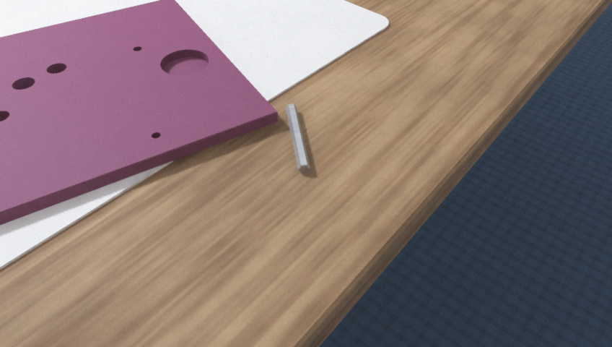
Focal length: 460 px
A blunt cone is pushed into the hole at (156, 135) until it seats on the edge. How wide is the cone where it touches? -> 6 millimetres
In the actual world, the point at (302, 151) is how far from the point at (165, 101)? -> 102 millimetres
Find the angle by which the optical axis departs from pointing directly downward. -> 44°
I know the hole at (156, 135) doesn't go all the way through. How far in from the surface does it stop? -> 4 millimetres
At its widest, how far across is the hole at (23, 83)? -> 15 millimetres
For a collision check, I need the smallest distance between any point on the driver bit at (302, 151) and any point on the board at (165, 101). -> 7 millimetres
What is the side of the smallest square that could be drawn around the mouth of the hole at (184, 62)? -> 36 millimetres
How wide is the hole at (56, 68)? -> 14 millimetres
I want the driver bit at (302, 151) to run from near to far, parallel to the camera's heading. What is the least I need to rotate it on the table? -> 10°
